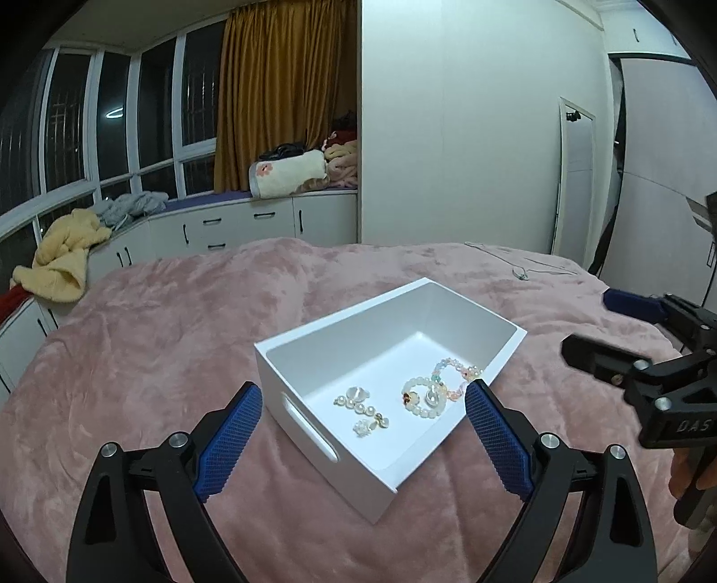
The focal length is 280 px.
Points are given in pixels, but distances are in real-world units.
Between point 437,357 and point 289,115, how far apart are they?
2.007 m

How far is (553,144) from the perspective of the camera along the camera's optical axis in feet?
3.611

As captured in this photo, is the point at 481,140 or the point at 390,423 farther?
the point at 481,140

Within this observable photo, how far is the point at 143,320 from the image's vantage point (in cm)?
46.8

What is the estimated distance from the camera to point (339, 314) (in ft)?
1.051

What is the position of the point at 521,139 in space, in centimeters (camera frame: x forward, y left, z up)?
(109.2, -86.8, 91.9)

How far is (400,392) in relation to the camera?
356 millimetres

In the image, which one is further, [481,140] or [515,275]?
[481,140]

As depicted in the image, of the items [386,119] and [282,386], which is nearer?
[282,386]

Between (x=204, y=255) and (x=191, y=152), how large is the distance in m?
1.769

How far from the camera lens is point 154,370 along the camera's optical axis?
0.354 metres

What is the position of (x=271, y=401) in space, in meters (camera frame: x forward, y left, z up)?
(0.271, 0.095, -0.098)

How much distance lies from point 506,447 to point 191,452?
0.104 metres

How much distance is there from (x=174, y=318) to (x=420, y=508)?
1.751 feet

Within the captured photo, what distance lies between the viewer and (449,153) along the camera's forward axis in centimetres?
111.7

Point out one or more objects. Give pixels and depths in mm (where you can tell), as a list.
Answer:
- pink bedspread (179, 323): 437 mm
- white wardrobe wall (448, 135): 1068 mm
- white box (502, 354): 282 mm
- pastel bead bracelet (457, 372)
- thin silver necklace (522, 269)
- white bead bracelet (424, 397)

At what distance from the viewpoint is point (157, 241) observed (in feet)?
4.854

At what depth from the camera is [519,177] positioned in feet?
3.964
